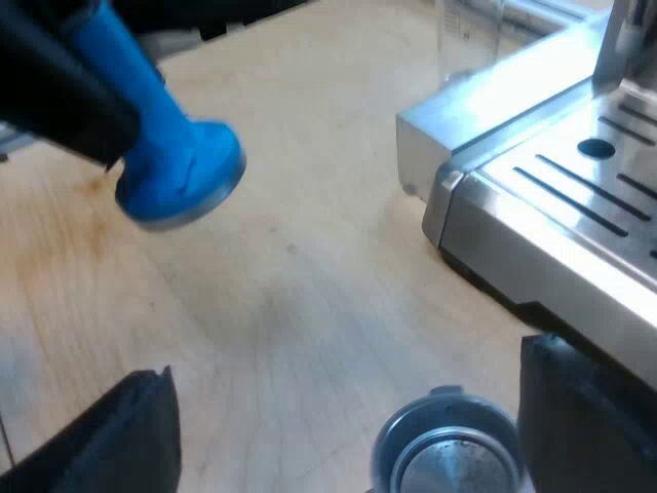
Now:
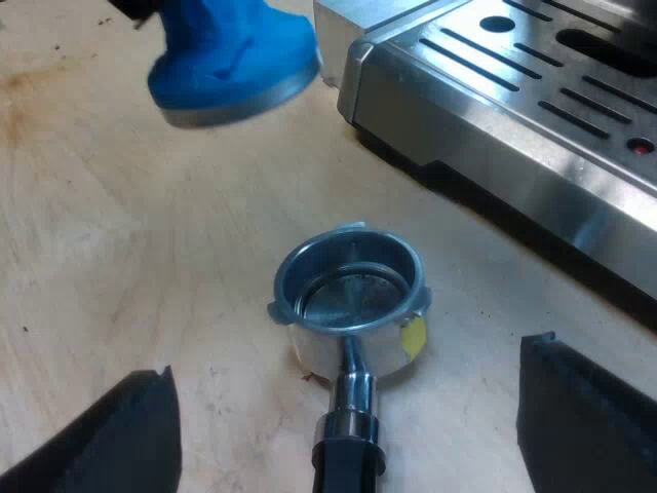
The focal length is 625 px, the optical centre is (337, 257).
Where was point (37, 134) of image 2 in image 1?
[119, 247]
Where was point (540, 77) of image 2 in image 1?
[649, 219]
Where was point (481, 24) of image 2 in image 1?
[579, 148]
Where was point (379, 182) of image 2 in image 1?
[468, 311]
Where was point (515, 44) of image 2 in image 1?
[618, 175]
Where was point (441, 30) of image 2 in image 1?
[536, 156]
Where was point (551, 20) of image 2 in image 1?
[654, 143]
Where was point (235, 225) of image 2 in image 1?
[320, 360]
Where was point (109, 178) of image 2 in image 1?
[191, 300]
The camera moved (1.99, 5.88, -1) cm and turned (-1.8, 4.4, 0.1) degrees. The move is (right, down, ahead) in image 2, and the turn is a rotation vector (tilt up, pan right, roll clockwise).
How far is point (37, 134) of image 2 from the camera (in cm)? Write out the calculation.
In image 1: (119, 247)
Lens distortion: small
Corrected for the turn = (119, 247) rotated by (1.8, -4.4, -0.1) degrees = (63, 227)
Shift in y = 227 - 134 = 93 px
Pixels from centre = 227 - 257 = -30 px
Depth = (focal length * move down - pixels from centre * move ahead) / shift = (625 * 5.88 - (-30) * (-1)) / 93 = (3675 - 30) / 93 = 3645 / 93 = 39.2 cm
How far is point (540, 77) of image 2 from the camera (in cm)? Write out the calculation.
In image 1: (649, 219)
Lens distortion: small
Corrected for the turn = (649, 219) rotated by (1.8, -4.4, -0.1) degrees = (592, 200)
Shift in y = 200 - 77 = 123 px
Pixels from centre = 200 - 257 = -57 px
Depth = (focal length * move down - pixels from centre * move ahead) / shift = (625 * 5.88 - (-57) * (-1)) / 123 = (3675 - 57) / 123 = 3618 / 123 = 29.4 cm
